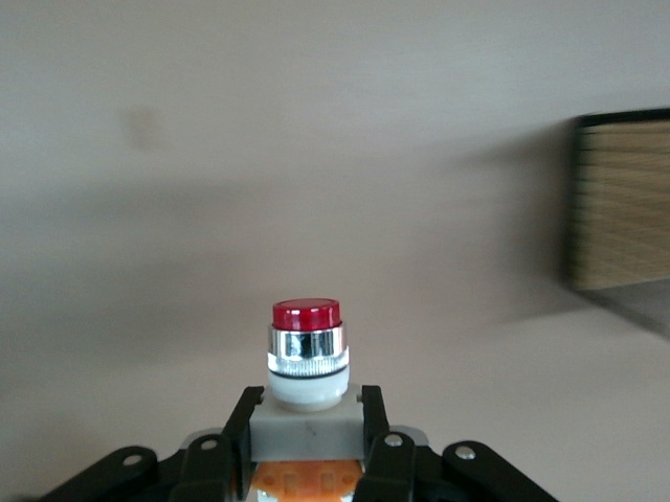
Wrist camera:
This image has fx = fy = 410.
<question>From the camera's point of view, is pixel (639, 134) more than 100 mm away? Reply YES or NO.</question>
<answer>YES</answer>
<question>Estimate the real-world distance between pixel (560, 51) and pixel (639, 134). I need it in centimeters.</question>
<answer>approx. 10.2 cm</answer>
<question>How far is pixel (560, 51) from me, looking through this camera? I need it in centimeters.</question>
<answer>approx. 32.9 cm</answer>
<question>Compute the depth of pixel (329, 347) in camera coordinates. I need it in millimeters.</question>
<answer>approx. 138 mm</answer>
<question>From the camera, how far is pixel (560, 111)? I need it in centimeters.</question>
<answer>approx. 34.3 cm</answer>
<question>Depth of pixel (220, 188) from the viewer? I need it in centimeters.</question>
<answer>approx. 31.8 cm</answer>
